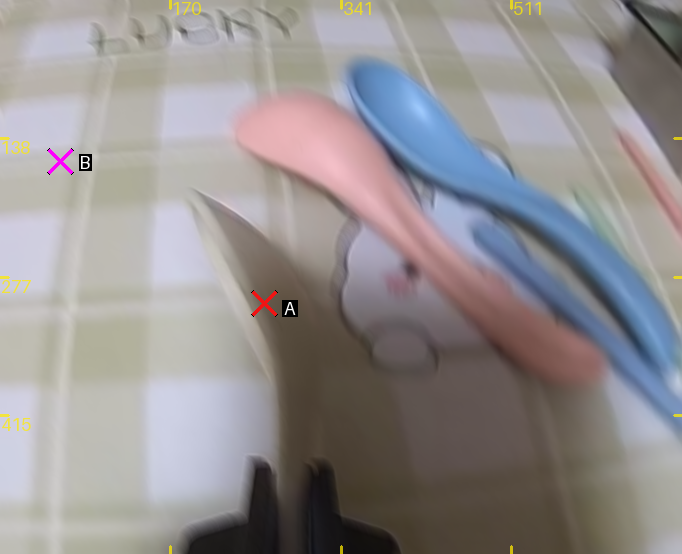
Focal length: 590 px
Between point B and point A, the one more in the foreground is point A.
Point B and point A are 10.2 cm apart.
